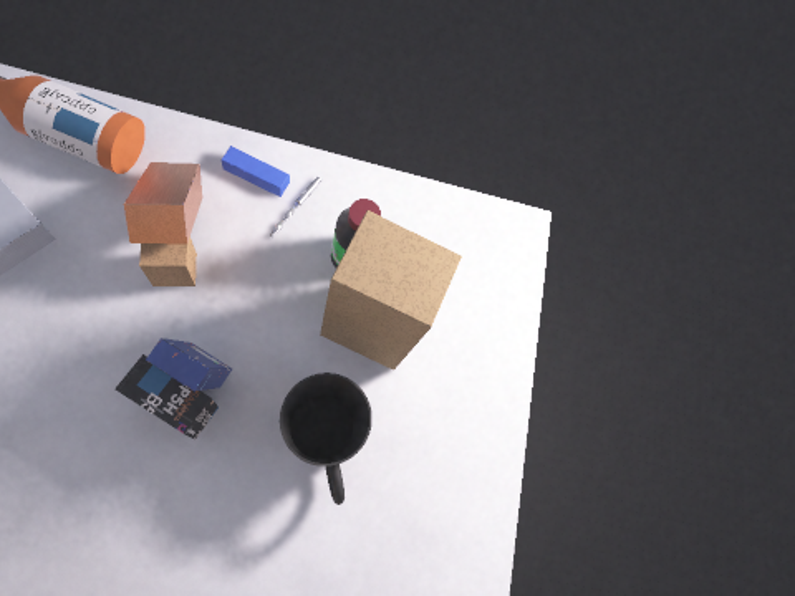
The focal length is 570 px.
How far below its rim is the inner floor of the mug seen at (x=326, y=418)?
3.0 inches
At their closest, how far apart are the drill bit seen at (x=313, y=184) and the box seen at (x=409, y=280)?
3.6 inches
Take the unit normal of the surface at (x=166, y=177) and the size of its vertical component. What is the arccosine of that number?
42 deg
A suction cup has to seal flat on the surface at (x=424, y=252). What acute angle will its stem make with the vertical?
0 deg
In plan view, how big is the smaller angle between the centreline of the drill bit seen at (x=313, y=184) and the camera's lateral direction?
57 deg
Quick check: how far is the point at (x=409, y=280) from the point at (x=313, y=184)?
9.7 inches
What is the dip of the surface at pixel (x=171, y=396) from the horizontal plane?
0 deg
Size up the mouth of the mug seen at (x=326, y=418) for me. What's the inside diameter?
3.0 inches
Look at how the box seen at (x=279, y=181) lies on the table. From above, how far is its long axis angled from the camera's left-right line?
24 deg
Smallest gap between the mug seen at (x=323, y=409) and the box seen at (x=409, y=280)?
1.7 inches
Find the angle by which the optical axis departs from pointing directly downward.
21 deg
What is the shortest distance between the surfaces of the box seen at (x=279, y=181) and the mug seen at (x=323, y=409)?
8.6 inches
